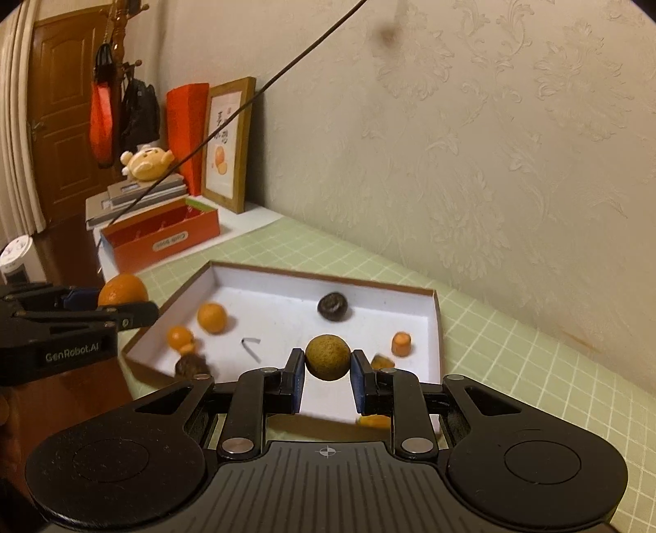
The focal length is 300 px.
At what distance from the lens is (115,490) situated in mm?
36

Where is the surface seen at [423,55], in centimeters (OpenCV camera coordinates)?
(15.4, -34.5, 35.2)

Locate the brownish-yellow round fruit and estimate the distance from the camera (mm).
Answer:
(327,357), 131 mm

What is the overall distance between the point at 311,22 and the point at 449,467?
0.693m

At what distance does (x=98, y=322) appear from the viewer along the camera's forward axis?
135mm

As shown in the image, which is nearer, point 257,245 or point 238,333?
point 238,333

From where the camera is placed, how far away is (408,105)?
1.347ft

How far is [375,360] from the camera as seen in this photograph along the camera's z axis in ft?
0.973

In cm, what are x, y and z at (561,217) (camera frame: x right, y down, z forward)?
(31.7, -8.7, 30.8)

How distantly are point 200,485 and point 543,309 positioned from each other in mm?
476

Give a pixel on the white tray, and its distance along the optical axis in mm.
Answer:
(436, 328), 329 mm

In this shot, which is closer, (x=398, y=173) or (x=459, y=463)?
(x=459, y=463)

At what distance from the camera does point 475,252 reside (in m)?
0.428

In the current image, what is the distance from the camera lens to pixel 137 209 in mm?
807

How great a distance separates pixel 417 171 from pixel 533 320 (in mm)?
295

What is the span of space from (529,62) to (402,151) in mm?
260

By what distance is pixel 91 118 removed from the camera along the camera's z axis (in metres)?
0.885

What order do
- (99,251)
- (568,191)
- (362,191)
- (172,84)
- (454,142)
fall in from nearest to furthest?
(568,191) → (454,142) → (362,191) → (99,251) → (172,84)

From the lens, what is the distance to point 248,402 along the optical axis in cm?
7.5
